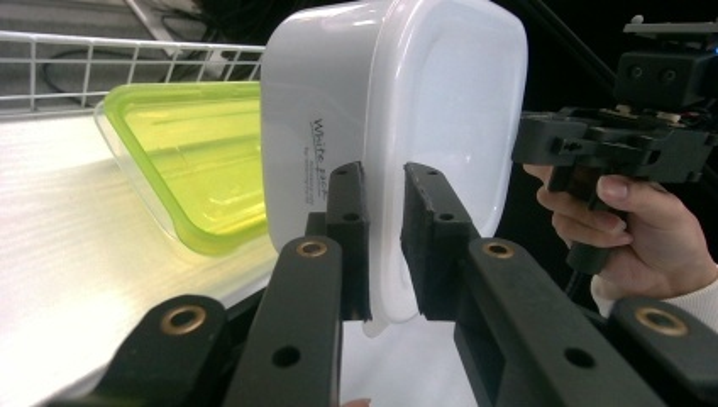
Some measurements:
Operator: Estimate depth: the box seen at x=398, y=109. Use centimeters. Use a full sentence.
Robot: The distance from the camera to the box seen at x=398, y=109 is 10.7 cm.
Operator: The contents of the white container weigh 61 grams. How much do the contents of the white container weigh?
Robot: 61 grams
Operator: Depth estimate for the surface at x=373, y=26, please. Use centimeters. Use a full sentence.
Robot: The surface at x=373, y=26 appears at a camera distance of 11.0 cm.
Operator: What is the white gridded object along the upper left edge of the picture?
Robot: A wire rack or basket
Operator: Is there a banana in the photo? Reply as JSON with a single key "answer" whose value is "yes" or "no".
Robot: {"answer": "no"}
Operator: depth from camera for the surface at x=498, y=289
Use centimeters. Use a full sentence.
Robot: The estimated depth of the surface at x=498, y=289 from the camera is 6.1 cm.
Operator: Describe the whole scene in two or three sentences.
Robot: A black two-jaw gripper reaches toward a white lidded plastic container that is tipped on its side. To its left, a clear container with a yellow-green lid sits on a pale surface beside a white wire rack. On the right, a person's hand holds a black device against a dark background.
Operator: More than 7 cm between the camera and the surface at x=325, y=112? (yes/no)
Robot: Yes
